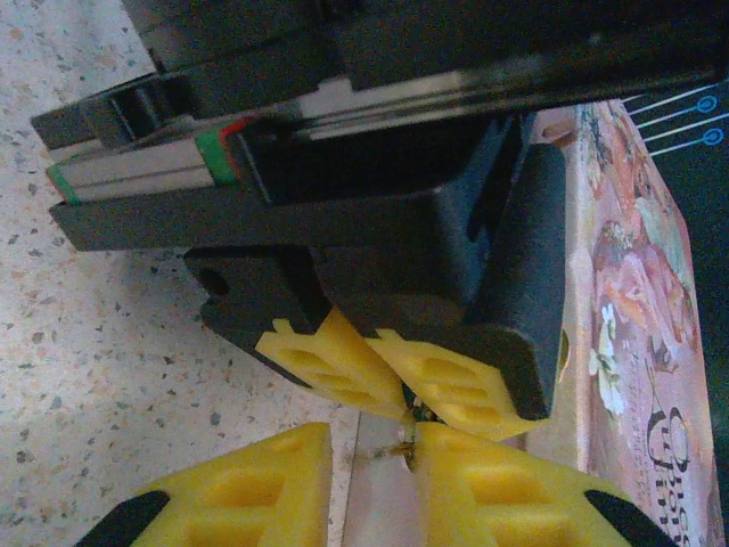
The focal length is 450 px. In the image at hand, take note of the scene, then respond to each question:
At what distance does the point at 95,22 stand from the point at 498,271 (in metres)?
0.136

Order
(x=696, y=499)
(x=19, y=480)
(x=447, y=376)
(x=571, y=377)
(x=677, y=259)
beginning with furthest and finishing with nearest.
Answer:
1. (x=677, y=259)
2. (x=696, y=499)
3. (x=571, y=377)
4. (x=19, y=480)
5. (x=447, y=376)

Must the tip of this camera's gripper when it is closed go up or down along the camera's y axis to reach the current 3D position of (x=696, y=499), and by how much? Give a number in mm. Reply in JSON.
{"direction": "down", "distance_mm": 60}

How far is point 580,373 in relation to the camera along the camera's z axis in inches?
4.82

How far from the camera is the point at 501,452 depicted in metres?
0.074

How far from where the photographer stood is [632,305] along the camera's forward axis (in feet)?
0.555

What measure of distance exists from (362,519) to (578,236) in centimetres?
12.8

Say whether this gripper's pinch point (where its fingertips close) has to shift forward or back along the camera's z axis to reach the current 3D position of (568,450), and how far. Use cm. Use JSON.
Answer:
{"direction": "forward", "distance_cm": 2.3}

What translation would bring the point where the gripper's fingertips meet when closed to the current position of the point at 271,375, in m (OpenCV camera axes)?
(-0.033, -0.002, 0.057)

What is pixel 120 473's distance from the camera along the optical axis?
114 mm

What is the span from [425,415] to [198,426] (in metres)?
0.071

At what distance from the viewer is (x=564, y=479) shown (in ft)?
0.218

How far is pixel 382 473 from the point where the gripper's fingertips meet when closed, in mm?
96

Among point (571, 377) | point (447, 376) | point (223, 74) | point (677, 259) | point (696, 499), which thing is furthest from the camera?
point (677, 259)

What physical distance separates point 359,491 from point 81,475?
0.316 feet

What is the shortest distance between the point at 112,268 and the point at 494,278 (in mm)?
105

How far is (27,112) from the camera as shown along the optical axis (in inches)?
4.40

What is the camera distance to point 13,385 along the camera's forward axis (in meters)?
0.102

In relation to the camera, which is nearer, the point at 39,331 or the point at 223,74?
the point at 223,74

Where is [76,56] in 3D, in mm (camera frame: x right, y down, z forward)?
(-80, -61, 122)

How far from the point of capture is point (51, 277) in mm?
110

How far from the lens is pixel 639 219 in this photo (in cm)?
19.2

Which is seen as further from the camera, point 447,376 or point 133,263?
point 133,263

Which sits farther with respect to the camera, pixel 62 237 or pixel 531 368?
pixel 62 237

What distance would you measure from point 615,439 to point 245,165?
136 millimetres

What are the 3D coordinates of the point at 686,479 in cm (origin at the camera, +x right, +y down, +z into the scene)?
(13.3, 8.4, 18.4)

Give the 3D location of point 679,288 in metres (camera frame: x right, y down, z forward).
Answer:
(0.158, 0.005, 0.223)
